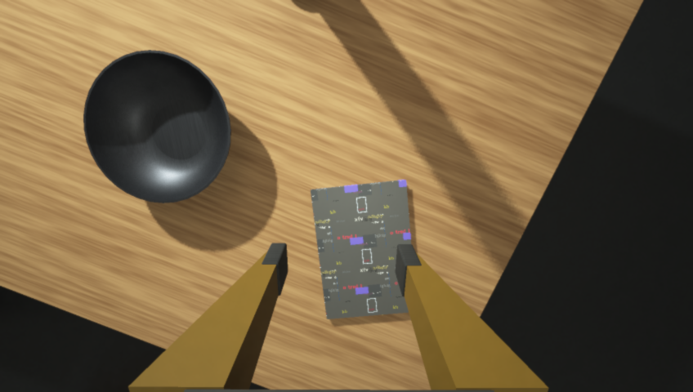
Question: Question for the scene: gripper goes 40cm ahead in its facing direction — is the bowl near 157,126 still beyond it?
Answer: No

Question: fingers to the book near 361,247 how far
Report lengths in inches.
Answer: roughly 10.1in

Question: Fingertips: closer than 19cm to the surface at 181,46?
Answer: No

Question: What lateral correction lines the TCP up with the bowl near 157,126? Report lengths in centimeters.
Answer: I'd say 27.0cm left.

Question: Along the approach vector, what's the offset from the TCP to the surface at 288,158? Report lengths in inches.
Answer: About 10.5in, forward only.

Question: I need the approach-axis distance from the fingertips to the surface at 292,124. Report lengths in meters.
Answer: Something like 0.275m.

